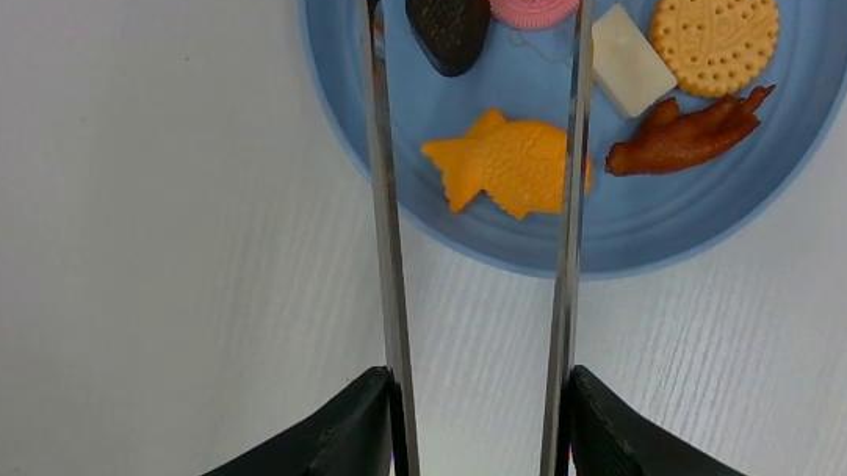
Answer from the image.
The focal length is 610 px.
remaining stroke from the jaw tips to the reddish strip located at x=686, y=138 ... 11.0 centimeters
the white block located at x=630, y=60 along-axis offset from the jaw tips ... 12.9 centimeters
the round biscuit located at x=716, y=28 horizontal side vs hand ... Right
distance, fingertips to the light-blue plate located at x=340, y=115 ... 12.0 centimeters
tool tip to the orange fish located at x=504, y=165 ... 10.3 centimeters
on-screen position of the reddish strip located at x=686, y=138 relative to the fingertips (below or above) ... Above
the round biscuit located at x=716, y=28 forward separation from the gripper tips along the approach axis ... 14.2 centimeters
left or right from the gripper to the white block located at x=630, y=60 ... Right
